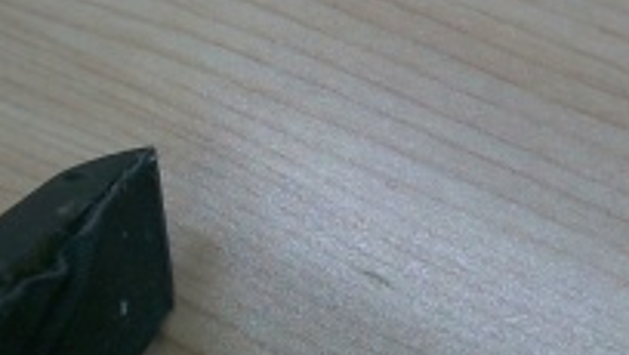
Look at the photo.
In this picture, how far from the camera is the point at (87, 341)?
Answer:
7.3 centimeters
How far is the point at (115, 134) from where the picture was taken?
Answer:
11.7 centimeters
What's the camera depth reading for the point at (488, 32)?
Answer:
11.3 centimeters
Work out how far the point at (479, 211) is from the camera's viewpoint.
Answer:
10.3 centimeters
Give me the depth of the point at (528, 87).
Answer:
10.9 centimeters
